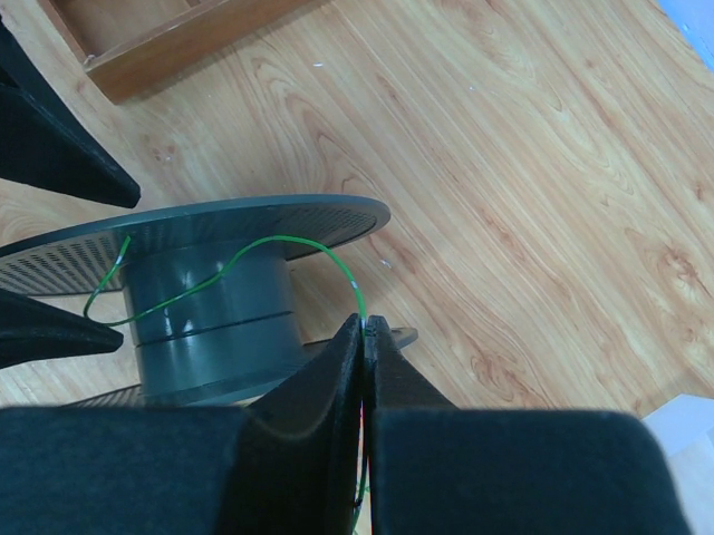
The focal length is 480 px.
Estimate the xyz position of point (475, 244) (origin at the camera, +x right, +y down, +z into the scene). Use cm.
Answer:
(9.5, -1.8, 37.7)

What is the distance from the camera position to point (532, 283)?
0.379m

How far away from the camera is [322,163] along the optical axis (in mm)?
371

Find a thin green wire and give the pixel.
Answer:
[276, 237]

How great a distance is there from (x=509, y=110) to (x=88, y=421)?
0.411 meters

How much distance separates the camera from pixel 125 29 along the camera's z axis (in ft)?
1.191

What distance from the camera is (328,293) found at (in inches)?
14.24

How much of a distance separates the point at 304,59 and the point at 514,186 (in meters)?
0.197

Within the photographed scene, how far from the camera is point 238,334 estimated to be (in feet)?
0.710

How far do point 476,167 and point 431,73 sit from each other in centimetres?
8.7

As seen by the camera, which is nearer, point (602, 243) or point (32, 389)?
point (32, 389)

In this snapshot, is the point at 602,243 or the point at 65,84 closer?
the point at 65,84

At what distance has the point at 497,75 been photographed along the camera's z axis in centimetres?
39.4

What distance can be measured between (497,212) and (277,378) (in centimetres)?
24.2

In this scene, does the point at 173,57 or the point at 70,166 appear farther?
the point at 173,57

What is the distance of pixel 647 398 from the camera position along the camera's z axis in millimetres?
380

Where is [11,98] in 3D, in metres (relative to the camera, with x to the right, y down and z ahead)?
(-0.111, -0.055, 0.160)

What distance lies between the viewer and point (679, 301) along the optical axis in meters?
0.391
